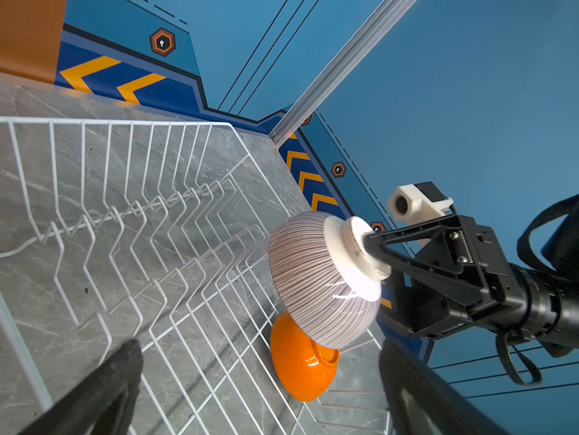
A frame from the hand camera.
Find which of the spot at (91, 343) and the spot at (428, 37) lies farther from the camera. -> The spot at (428, 37).
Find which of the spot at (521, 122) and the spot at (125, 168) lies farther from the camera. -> The spot at (521, 122).
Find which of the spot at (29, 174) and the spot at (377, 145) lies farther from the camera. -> The spot at (377, 145).
